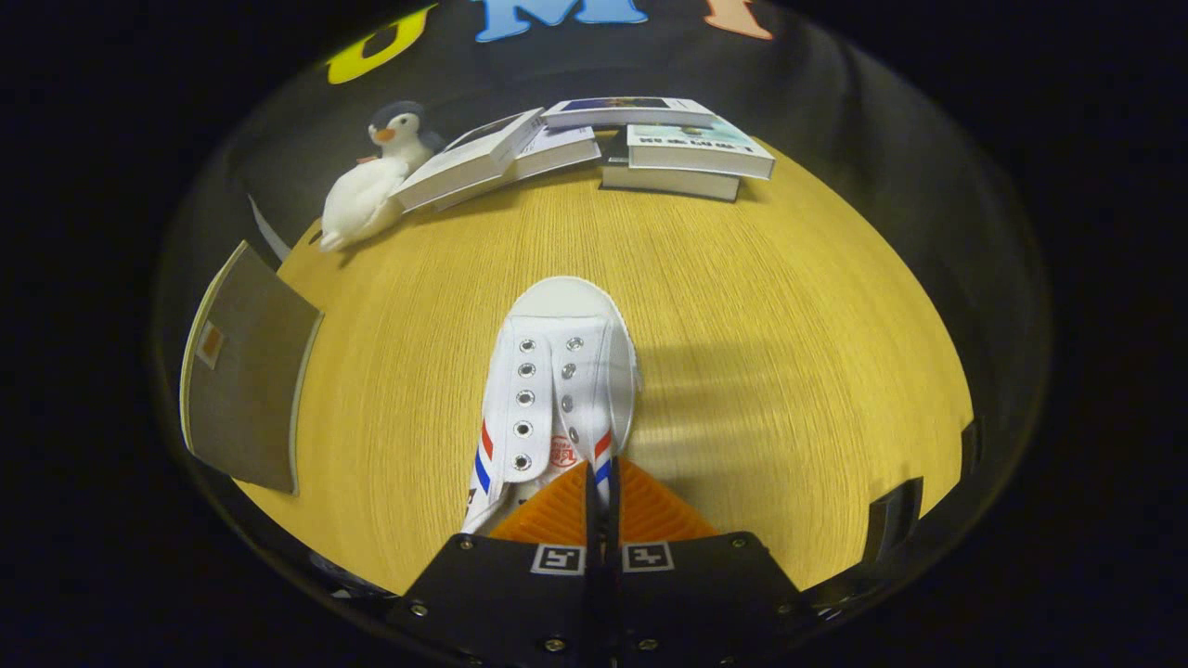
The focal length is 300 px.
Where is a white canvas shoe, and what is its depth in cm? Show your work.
Pixel: (562, 377)
Edge pixels: (483, 398), (631, 423)
Size in the image = sqrt((631 - 483)^2 + (423 - 398)^2) = 150 px
Real size ≈ 8.2 cm
Depth = focal length * real size / size in the image = 300 * 8.2 / 150 = 16.4 cm
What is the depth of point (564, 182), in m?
0.34
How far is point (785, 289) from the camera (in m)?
0.23
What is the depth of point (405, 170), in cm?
30.5
